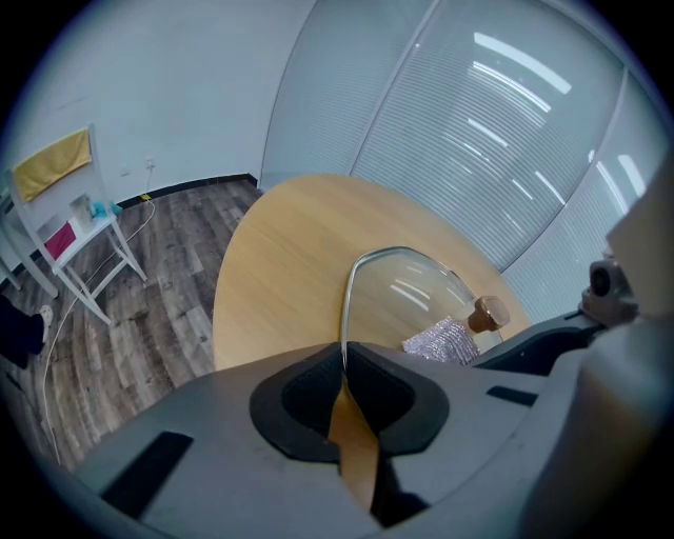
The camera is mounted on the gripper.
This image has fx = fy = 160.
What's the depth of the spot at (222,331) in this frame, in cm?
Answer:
Roughly 9.0 cm.
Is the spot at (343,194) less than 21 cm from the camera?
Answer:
No.
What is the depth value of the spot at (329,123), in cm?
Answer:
Roughly 85.3 cm.
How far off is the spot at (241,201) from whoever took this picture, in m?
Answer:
Roughly 1.332 m.
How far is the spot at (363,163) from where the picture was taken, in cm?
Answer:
Roughly 85.9 cm.
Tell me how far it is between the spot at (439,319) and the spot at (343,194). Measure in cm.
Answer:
Roughly 31.7 cm.
